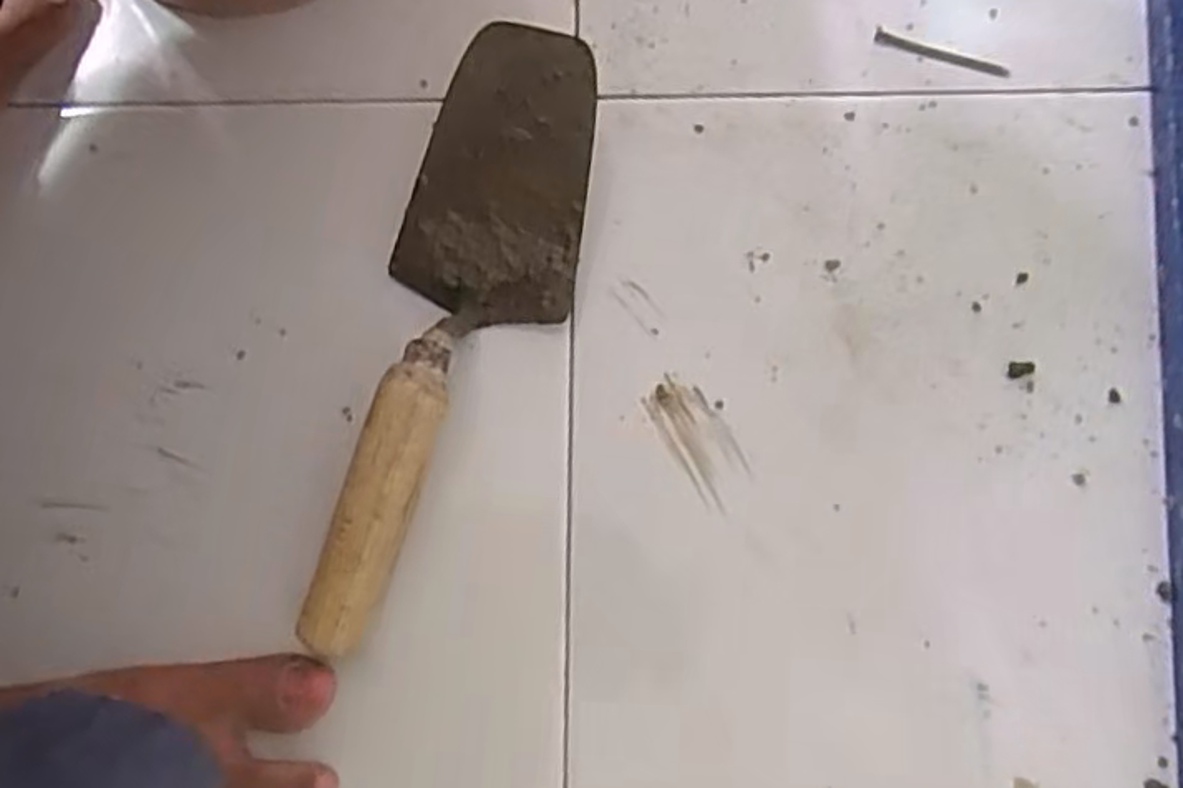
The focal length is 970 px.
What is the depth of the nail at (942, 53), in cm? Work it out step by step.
Edges: (873, 35), (1010, 76)
Real span: about 7.4 cm
Span in pixels = sqrt((1010 - 873)^2 + (76 - 35)^2) = 143 px
Distance = focal length * real span / span in pixels = 970 * 7.4 / 143 = 50.2 cm
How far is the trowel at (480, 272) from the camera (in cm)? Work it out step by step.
Edges: (504, 22), (343, 659)
Real span: about 30.1 cm
Span in pixels = sqrt((504 - 343)^2 + (659 - 22)^2) = 657 px
Distance = focal length * real span / span in pixels = 970 * 30.1 / 657 = 44.4 cm
